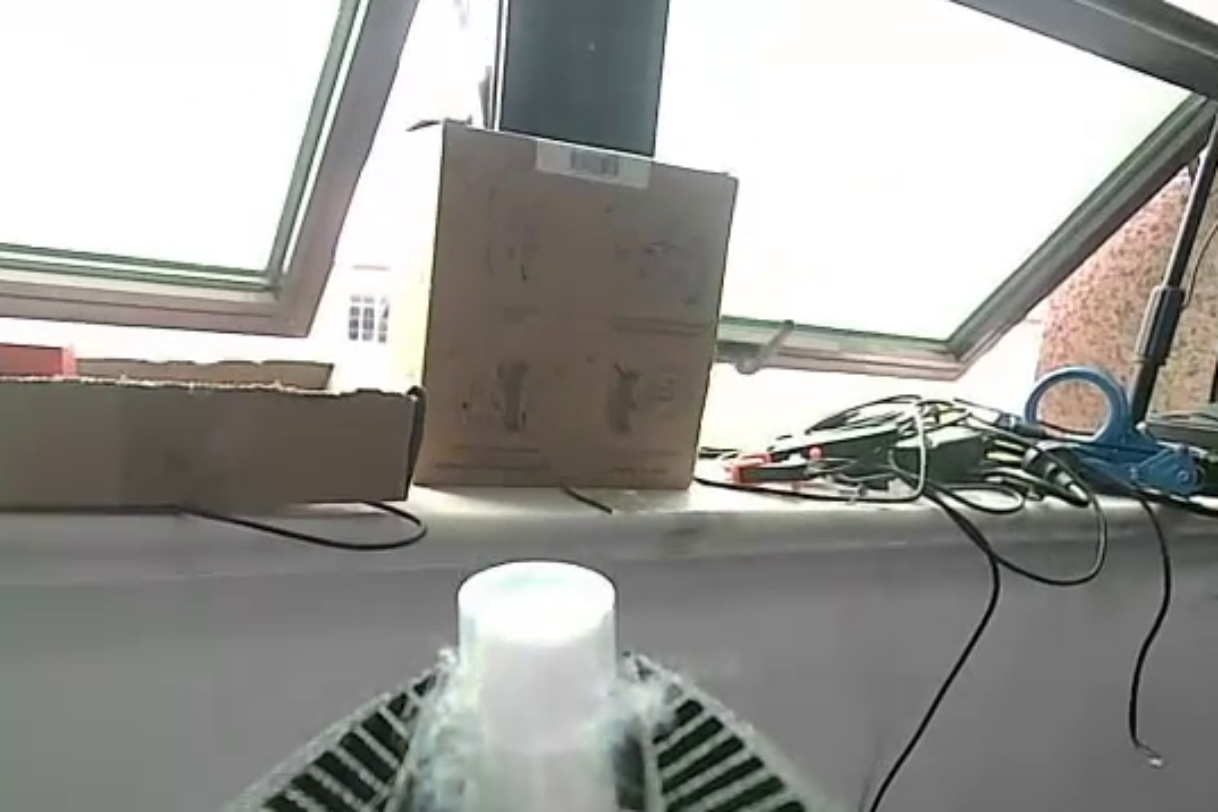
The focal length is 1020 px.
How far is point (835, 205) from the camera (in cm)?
106.6
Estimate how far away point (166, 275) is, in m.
0.825
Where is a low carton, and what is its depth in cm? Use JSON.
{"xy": [175, 443], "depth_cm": 41.1}
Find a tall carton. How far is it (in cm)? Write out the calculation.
Position in the image: (572, 311)
Endpoints: (558, 486), (590, 147)
Size in pixels = √((590 - 558)² + (486 - 147)²) = 341 px
Actual size ≈ 18.6 cm
Depth = focal length · actual size / size in pixels = 1020 · 18.6 / 341 = 55.6 cm
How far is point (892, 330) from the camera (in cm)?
122.1
